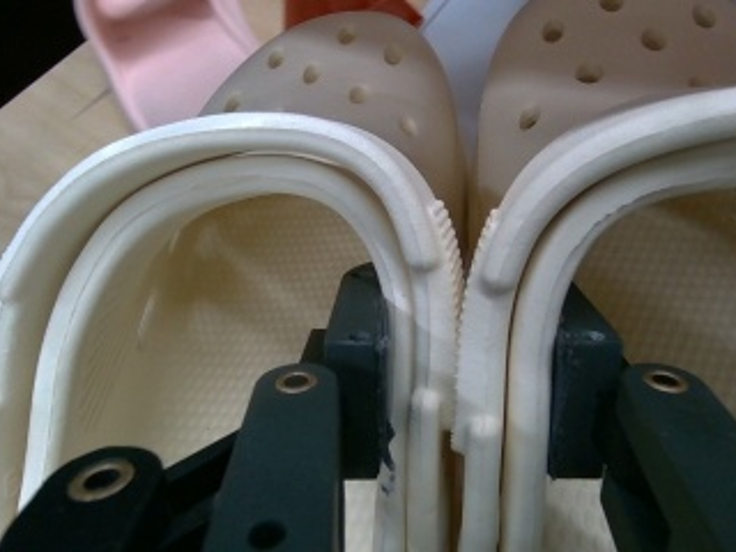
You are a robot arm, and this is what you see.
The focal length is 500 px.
- What's the distance to pixel (136, 93) from the camera position in metres? Roughly is fine. Just the number.
= 0.30
- What's the distance to pixel (56, 392) from the camera position in metres? Roughly is fine. Just the number.
= 0.12
- What's the distance to pixel (401, 440) from the camera position in metres? Roughly is fine. Just the number.
= 0.09
- What's the distance to pixel (28, 139) from the camera position in metres? Roughly is fine. Just the number.
= 0.36
- What's the distance to pixel (350, 141) from the camera position in metres? Roughly is fine. Just the number.
= 0.09
- What's the distance to pixel (658, 309) from the camera position in metres? Roughly is fine. Just the number.
= 0.14
